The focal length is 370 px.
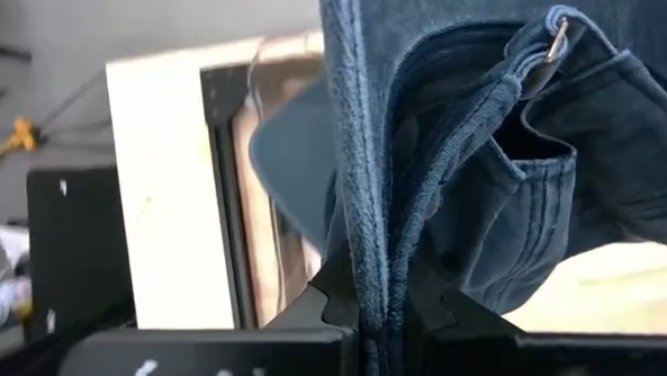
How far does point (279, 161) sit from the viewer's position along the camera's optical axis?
0.29 metres

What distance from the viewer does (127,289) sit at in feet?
3.10

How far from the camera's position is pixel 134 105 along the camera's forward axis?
0.41 meters

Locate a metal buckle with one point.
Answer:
(557,41)

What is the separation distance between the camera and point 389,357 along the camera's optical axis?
7.4cm

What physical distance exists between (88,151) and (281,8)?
823 mm

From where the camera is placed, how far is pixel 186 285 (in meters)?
0.40

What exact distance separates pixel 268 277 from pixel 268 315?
0.04 metres

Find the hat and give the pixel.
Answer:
(472,158)

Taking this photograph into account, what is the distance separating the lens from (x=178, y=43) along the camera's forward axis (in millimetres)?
1281

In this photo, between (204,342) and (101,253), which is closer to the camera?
(204,342)

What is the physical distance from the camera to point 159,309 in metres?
0.40

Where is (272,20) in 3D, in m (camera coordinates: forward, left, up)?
(1.265, 0.209, 0.575)

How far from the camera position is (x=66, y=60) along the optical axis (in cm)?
130.3

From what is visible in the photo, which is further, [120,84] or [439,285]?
[120,84]

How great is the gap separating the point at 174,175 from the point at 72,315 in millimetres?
828

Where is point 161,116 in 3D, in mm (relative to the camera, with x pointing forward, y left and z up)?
(406, 190, 79)

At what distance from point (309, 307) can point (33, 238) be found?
1222mm

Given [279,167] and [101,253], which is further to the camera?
[101,253]
